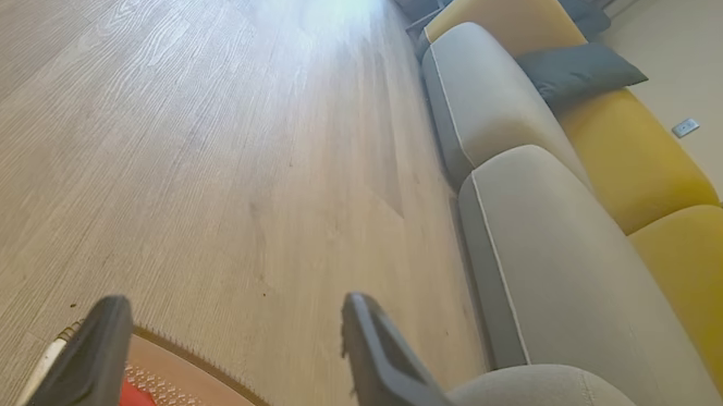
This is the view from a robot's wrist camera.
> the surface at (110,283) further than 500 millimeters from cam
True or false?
True
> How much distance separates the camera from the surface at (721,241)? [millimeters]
1918 millimeters.
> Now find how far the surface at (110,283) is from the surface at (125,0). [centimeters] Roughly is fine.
It's about 72 centimeters.
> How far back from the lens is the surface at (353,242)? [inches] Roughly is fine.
Maybe 49 inches.
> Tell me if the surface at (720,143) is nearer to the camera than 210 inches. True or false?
True
